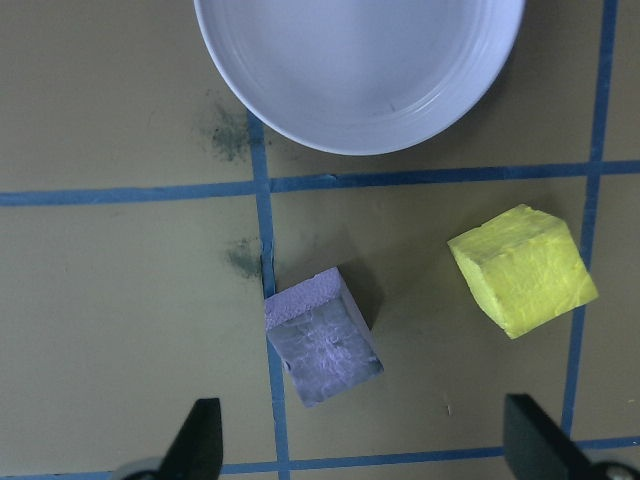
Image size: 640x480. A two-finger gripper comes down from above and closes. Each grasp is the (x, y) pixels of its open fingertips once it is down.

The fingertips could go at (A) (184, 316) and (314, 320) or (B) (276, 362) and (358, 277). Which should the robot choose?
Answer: B

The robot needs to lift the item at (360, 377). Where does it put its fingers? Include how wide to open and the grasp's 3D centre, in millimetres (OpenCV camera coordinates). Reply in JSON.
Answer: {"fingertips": [[274, 355], [373, 308]], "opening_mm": 78, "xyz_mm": [-2, 67, 324]}

